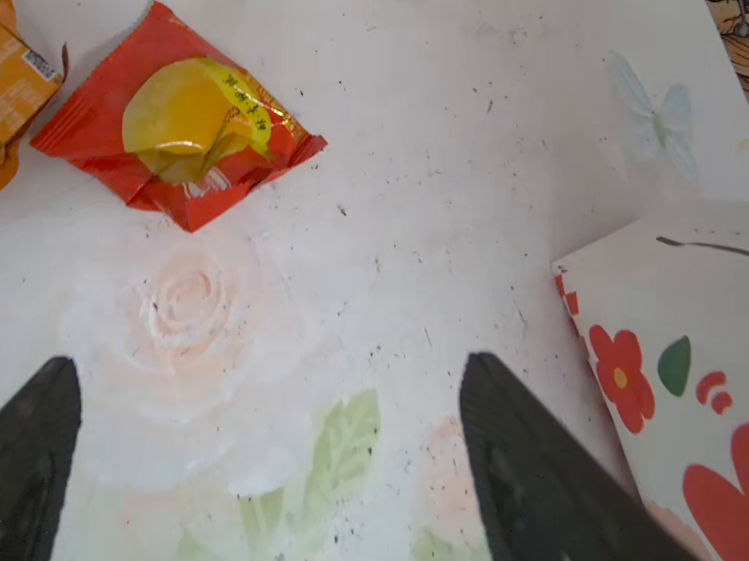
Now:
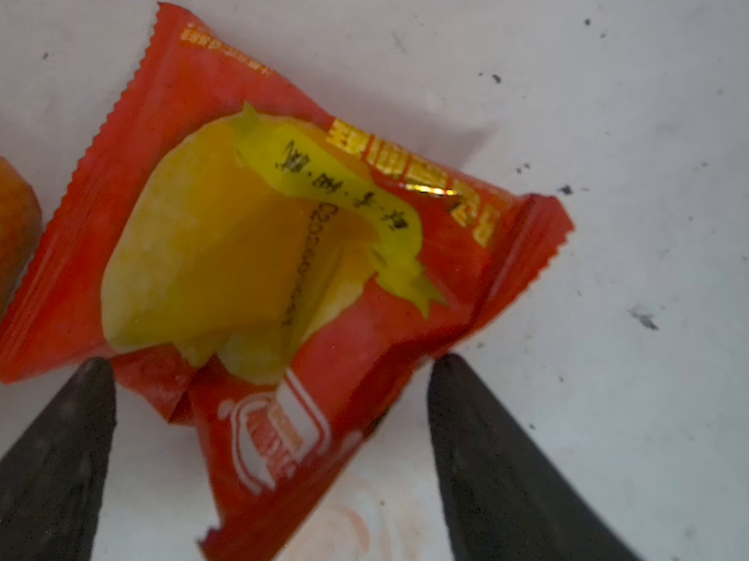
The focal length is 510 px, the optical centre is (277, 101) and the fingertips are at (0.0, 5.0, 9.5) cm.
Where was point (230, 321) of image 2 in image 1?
[183, 150]
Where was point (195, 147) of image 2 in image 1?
[181, 66]
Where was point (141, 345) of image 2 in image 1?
[139, 149]
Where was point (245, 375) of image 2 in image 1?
[176, 182]
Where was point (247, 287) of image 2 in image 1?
[196, 135]
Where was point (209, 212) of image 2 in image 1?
[186, 95]
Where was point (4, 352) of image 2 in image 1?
[46, 141]
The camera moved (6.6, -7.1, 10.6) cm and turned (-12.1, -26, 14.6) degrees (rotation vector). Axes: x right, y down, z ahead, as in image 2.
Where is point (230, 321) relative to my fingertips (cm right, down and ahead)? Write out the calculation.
Same point in image 1: (183, 150)
Lens distortion: small
Without the rotation = (183, 150) rotated by (12.1, 26, -14.6) degrees = (419, 33)
Parallax in y = 33 - 321 = -288 px
Pixels from centre = 33 - 101 = -68 px
Depth = (focal length * move down - pixels from centre * move ahead) / parallax = (510 * (-7.1) - (-68) * 10.6) / (-288) = (-3621 - (-720.8)) / (-288) = -2900.2 / (-288) = 10.1 cm
Right of the camera ~ -0.9 cm
Down from the camera ~ 4.1 cm
Offset = (right, down, depth) - fingertips = (-0.9, 4.1, 10.1) - (0.0, 5.0, 9.5) = (-0.9, -0.9, 0.6) cm
If I closed now, would that point be between the fingertips? maybe
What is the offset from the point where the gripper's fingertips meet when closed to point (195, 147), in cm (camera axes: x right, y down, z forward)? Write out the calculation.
Same point in image 1: (181, 66)
Lens distortion: small
Without the rotation = (181, 66) rotated by (12.1, 26, -14.6) degrees = (395, -51)
Parallax in x = 395 - 195 = 200 px
Pixels from centre = 395 - 277 = 118 px
Depth = (focal length * move right - pixels from centre * move ahead) / parallax = (510 * 6.6 - 118 * 10.6) / 200 = (3366 - 1250.8) / 200 = 2115.2 / 200 = 10.6 cm
Right of the camera = (x - centre x) * depth / focal length = (195 - 277) * 10.6 / 510 = -1.7 cm
Down from the camera = (y - centre y) * depth / focal length = (147 - 101) * 10.6 / 510 = 1.0 cm
Offset = (right, down, depth) - fingertips = (-1.7, 1.0, 10.6) - (0.0, 5.0, 9.5) = (-1.7, -4.0, 1.1) cm
If I closed now, would that point be between the fingertips? no
